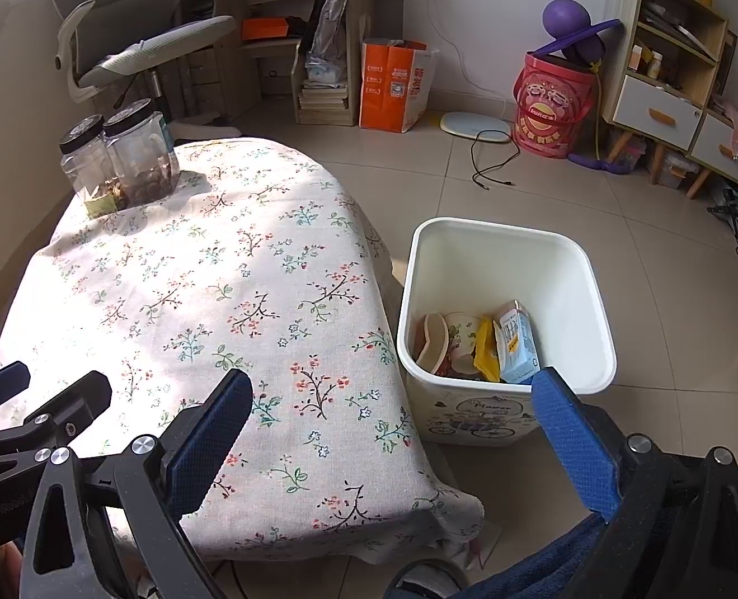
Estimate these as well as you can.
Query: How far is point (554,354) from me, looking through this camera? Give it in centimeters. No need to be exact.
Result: Somewhere near 42 cm.
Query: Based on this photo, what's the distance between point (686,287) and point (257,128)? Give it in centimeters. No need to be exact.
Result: ~163 cm
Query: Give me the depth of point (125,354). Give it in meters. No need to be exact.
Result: Point (125,354) sits about 0.31 m away.
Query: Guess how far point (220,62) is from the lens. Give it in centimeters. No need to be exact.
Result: Roughly 110 cm from the viewpoint.
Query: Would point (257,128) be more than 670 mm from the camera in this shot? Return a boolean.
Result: True
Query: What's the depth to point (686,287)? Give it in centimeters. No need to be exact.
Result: Estimated at 66 cm.
